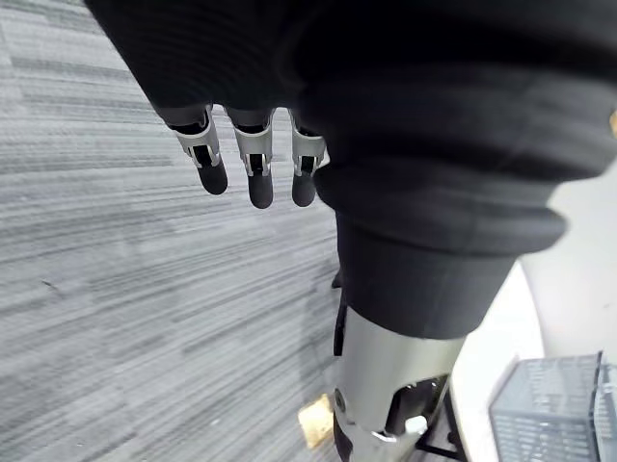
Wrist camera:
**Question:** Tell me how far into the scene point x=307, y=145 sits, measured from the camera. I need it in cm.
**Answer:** Approx. 14.5 centimeters

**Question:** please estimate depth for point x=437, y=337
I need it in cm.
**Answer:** Approx. 7.1 centimeters

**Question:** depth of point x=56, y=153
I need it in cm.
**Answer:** Approx. 53.9 centimeters

